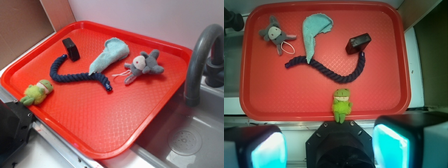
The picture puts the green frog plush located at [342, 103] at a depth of 10 in.
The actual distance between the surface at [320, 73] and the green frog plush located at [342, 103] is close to 4 in.
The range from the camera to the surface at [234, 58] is 11 in.
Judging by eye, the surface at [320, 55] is 12 in from the camera.
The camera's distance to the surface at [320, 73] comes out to 12 in.
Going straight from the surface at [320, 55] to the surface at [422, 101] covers 12 in.
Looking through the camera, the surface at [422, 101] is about 12 in away.
